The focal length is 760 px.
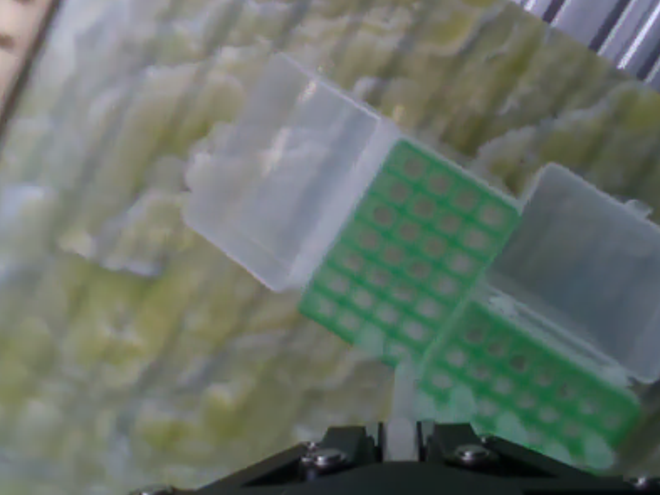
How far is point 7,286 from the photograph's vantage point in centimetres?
62.6

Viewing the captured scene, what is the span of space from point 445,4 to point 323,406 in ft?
1.07

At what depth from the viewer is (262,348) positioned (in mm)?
612

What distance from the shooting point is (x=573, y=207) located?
0.55 m

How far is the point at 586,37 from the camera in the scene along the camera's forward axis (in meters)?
0.52

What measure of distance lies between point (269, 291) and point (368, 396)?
116 millimetres

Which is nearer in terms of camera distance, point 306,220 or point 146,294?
point 306,220

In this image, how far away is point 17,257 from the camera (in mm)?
619

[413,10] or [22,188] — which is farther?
[22,188]

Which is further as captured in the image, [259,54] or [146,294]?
[146,294]

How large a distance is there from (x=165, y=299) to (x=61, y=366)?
0.343 ft

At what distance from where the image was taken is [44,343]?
0.64 m

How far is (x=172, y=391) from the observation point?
0.63 m

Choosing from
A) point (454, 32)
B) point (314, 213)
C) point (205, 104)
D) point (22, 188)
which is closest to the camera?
point (314, 213)

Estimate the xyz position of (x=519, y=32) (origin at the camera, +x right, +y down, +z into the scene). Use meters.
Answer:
(0.135, -0.153, 0.526)

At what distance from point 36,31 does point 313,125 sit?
0.21 metres

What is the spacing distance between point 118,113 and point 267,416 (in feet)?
0.86

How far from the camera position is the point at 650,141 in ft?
1.74

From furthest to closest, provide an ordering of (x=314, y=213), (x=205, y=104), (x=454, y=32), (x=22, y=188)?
(x=22, y=188), (x=205, y=104), (x=454, y=32), (x=314, y=213)

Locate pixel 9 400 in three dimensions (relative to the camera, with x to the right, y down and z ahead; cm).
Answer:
(-25.7, 12.3, 65.2)

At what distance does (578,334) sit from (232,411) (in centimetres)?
28.2

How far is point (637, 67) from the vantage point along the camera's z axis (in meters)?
0.52

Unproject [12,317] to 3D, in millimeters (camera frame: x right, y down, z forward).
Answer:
(-248, 55, 633)
